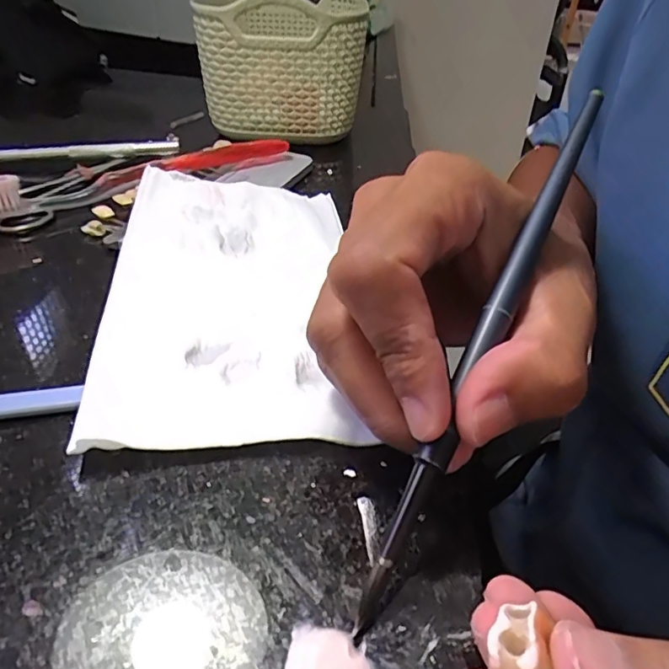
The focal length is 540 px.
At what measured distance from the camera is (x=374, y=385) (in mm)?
140

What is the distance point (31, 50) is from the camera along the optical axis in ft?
1.76

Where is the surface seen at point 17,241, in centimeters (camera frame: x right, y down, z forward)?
(-16.0, -4.7, 27.1)

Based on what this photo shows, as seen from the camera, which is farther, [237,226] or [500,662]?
[237,226]

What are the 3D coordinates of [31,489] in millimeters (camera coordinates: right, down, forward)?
(-85, 43, 150)

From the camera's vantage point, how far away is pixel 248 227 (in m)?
0.27

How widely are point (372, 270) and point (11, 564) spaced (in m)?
0.11

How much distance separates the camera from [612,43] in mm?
298

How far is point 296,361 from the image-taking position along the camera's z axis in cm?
18.9

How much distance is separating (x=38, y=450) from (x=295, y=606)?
9.2 cm

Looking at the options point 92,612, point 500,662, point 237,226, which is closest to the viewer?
point 500,662

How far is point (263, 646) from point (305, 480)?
46mm

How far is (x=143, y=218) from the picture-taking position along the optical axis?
0.838 ft

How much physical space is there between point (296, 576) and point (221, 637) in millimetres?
22

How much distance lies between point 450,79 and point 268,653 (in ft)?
3.70

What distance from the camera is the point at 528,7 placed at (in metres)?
1.04

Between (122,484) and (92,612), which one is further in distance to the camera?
(122,484)

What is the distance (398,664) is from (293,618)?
0.03m

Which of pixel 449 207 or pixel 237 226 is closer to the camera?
pixel 449 207

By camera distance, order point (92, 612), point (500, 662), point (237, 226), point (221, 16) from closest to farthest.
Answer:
point (500, 662) < point (92, 612) < point (237, 226) < point (221, 16)

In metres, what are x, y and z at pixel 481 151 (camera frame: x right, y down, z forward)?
(0.321, -0.401, 1.176)

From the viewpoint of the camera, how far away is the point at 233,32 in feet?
1.09

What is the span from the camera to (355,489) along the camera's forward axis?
15.6 cm
